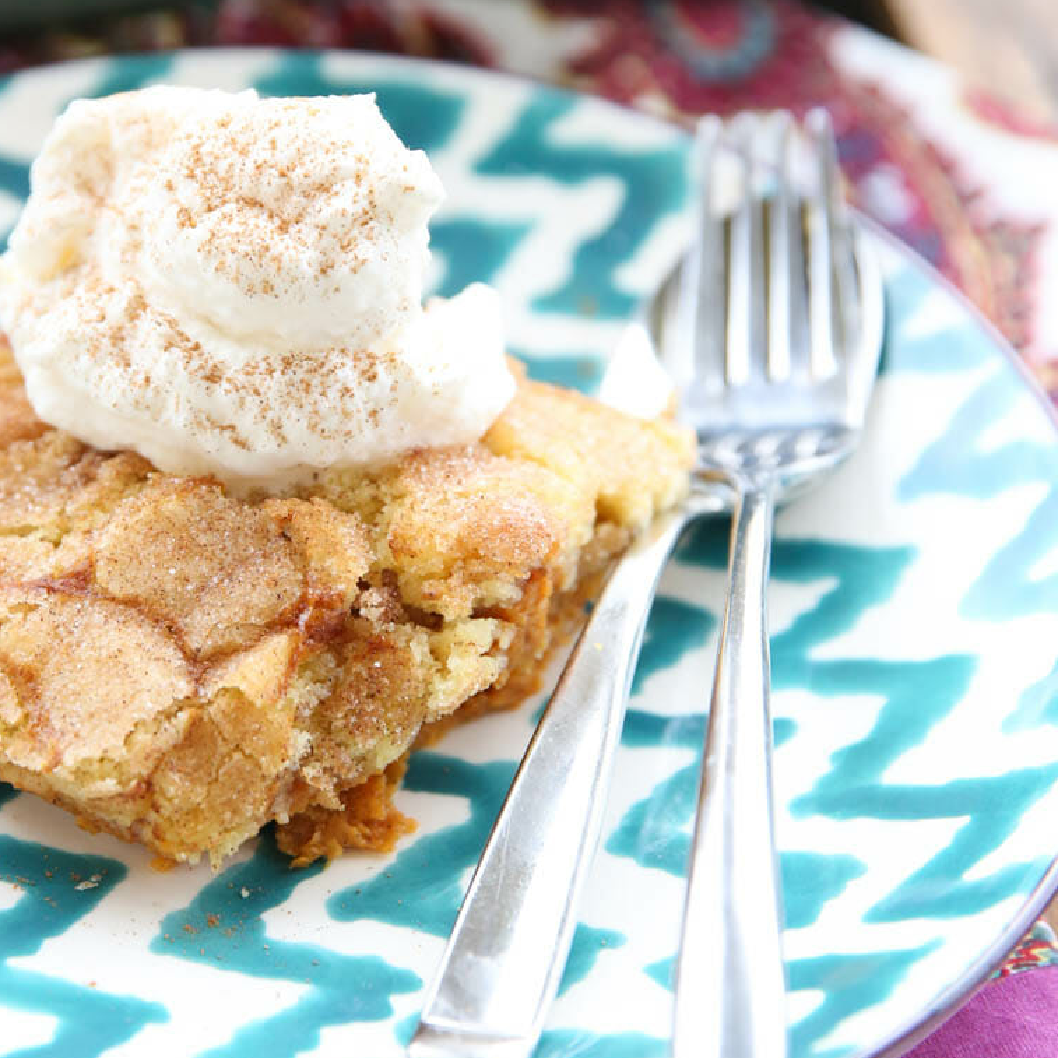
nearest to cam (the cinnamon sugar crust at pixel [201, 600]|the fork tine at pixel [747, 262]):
the cinnamon sugar crust
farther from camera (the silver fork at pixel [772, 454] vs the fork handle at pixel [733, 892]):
the silver fork
